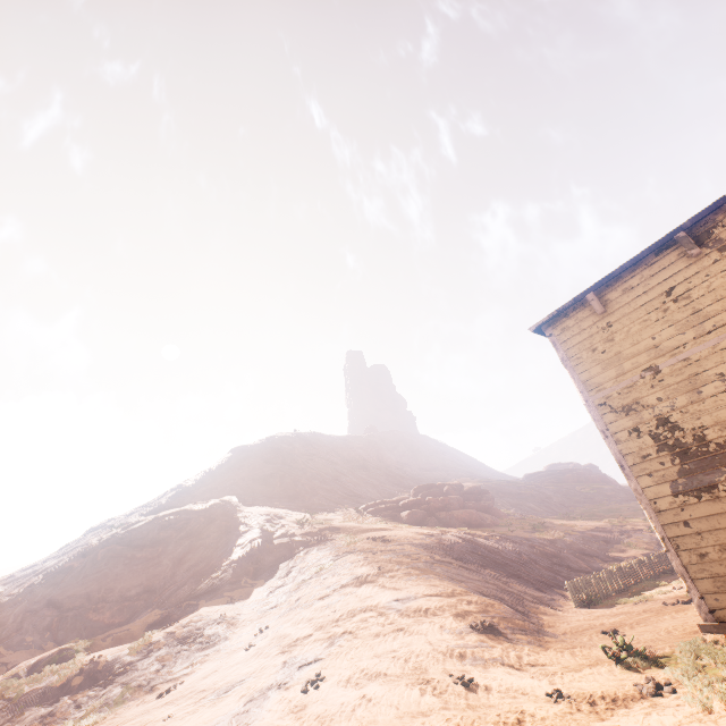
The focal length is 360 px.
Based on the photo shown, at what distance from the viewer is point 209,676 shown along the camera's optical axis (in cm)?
1206

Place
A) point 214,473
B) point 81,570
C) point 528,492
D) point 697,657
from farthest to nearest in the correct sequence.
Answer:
point 528,492 > point 214,473 > point 81,570 > point 697,657

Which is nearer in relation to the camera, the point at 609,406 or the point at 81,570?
the point at 609,406

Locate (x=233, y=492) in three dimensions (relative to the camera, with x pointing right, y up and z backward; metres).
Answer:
(-13.38, -13.38, -37.41)

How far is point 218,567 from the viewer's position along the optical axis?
22.0m

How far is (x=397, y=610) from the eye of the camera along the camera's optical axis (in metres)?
12.1

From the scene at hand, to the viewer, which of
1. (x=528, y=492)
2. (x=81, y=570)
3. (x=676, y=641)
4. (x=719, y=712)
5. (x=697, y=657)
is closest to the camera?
(x=719, y=712)

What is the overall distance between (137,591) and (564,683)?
25.4 m

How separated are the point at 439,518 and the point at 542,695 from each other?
77.8 ft

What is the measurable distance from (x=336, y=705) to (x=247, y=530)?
19.9m

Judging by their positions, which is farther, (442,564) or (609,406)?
(442,564)

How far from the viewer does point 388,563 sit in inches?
664

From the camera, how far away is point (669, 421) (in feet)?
21.9

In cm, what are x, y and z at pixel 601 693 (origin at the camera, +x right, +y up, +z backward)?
(453, -628, -689)

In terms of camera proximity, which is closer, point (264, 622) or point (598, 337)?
point (598, 337)

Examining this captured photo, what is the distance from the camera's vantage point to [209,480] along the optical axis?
42062 mm

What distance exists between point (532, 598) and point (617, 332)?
1341cm

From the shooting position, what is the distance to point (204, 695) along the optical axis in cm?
1052

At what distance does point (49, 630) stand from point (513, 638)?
25201 mm

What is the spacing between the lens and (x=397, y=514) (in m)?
31.0

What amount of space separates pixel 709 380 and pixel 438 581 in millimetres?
12170

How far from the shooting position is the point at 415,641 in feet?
32.3

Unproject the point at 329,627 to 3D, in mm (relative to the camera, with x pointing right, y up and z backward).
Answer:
(-1116, -8836, -12109)
